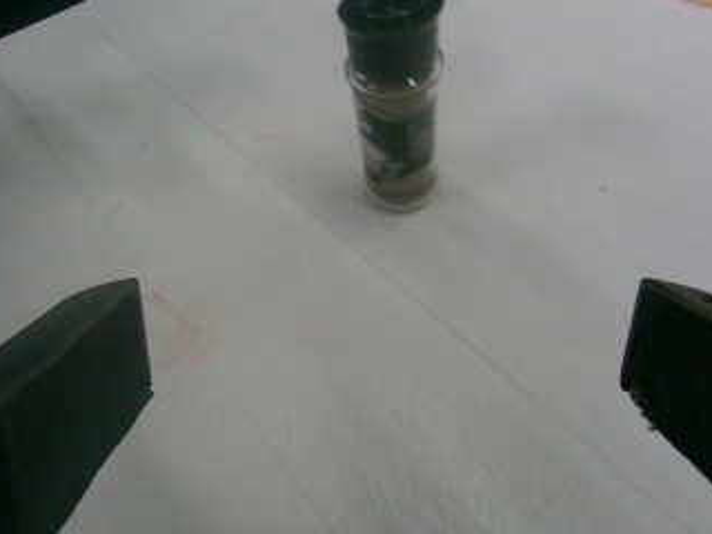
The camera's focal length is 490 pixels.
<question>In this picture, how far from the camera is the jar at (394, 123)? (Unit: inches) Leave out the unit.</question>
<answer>8.3</answer>
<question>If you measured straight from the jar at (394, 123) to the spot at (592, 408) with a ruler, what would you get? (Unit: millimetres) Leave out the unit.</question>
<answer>143</answer>
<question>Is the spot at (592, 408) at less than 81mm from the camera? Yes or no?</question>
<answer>No</answer>
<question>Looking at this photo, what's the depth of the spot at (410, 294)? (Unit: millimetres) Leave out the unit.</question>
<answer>232</answer>
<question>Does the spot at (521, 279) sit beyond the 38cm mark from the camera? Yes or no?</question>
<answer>No</answer>
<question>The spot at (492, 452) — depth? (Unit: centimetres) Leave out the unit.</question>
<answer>18.9</answer>
